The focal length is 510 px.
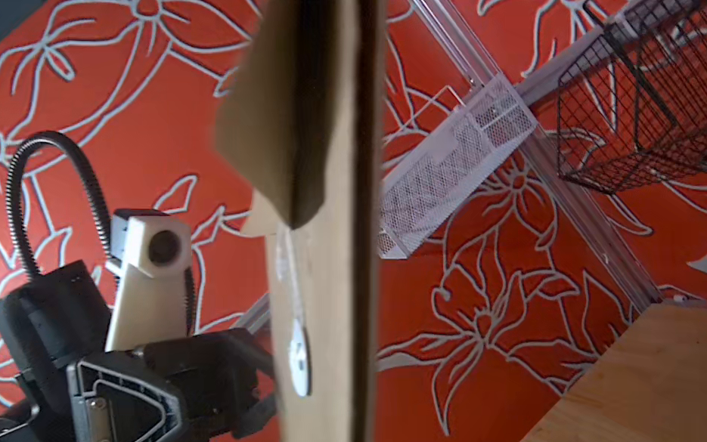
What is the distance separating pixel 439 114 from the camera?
84.2cm

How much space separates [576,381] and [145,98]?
77.8 cm

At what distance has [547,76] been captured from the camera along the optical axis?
71.4 cm

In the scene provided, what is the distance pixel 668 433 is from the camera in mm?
588

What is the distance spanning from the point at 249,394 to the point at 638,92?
56.6 centimetres

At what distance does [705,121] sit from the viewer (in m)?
0.578

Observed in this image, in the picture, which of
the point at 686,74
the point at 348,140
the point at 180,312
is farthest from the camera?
the point at 686,74

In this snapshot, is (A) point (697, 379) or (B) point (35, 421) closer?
(B) point (35, 421)

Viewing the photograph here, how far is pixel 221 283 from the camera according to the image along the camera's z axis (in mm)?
766

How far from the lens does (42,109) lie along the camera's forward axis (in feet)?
2.443

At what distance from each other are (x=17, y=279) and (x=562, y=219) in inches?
33.63

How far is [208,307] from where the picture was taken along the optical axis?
759mm

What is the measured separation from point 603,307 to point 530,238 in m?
0.177

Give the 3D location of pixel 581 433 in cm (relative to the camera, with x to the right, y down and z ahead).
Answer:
(32.4, 28.3, 69.2)

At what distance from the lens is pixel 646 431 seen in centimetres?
61.1

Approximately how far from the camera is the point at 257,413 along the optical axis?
0.307 metres

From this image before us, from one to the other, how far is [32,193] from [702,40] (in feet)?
2.742

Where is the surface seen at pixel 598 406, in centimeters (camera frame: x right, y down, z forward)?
(35.4, 25.2, 71.2)

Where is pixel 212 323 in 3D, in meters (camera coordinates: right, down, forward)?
(-0.215, 0.148, 0.757)

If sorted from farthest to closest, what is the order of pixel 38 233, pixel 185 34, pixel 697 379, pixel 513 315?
pixel 513 315
pixel 185 34
pixel 38 233
pixel 697 379

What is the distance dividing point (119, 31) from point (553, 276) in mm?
763

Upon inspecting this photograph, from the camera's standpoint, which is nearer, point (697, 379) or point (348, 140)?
point (348, 140)
